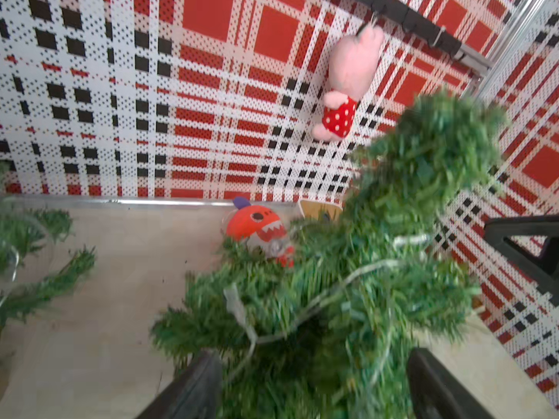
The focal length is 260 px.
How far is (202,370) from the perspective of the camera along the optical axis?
0.087m

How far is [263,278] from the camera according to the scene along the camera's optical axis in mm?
189

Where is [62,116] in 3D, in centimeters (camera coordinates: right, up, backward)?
(-34.4, 14.0, -47.3)

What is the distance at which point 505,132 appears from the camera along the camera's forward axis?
60.3 centimetres

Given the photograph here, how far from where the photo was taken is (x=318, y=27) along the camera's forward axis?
48.2cm

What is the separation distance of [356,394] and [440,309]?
0.093 metres

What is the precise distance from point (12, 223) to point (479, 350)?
2.440 feet

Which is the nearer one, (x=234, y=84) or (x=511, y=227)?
(x=511, y=227)

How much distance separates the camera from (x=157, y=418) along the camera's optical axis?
2.72 inches

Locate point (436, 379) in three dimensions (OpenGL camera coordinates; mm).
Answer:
(46, -46, -69)

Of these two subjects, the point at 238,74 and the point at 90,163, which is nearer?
the point at 238,74

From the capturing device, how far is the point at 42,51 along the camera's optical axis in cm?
41.4

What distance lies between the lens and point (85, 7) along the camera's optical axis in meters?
0.395

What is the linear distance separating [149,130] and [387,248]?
0.503 m

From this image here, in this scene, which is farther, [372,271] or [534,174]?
[534,174]

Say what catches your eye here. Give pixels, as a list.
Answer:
- pale string light (361, 272)

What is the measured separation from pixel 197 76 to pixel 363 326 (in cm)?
48.4

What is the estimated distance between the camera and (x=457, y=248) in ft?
2.322
